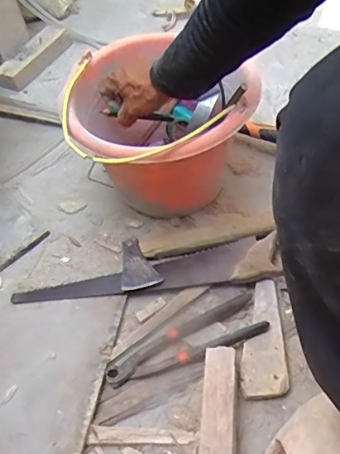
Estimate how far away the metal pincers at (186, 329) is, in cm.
64.8
